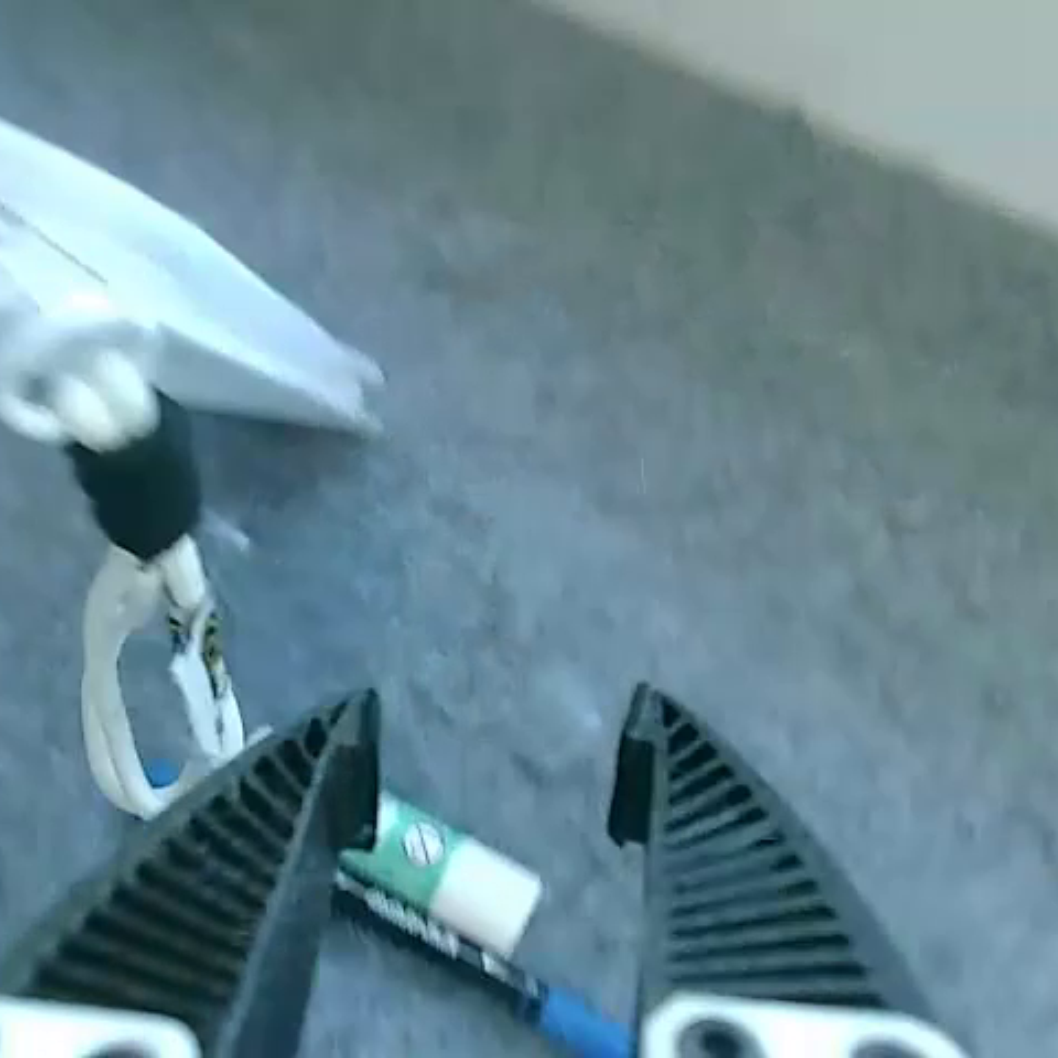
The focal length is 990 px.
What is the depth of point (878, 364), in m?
0.354
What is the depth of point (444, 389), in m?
0.344
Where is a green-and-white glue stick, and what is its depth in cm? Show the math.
Location: (422, 860)
Edges: (424, 908), (466, 835)
Apparent span = √((466 - 424)² + (908 - 835)²) = 84 px
Physical span ≈ 1.9 cm
Depth = focal length × physical span / apparent span = 990 × 1.9 / 84 = 22.4 cm
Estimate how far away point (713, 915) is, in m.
0.088
